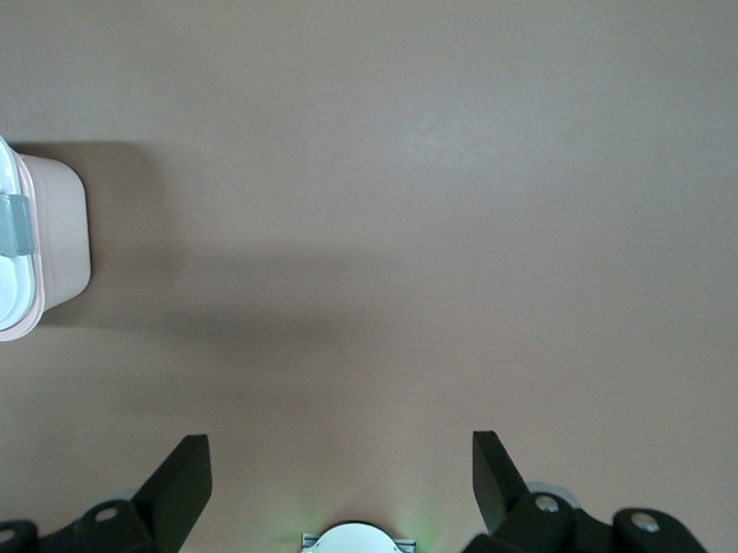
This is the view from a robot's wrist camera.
The photo places the spot at [178, 197] at a depth of 62 cm.
Of the spot at [336, 88] and the spot at [7, 168], nearest the camera position is the spot at [7, 168].
Subtracting the depth of the pink tub wall @ [52, 241] from that of the spot at [339, 436] gives 15 cm.
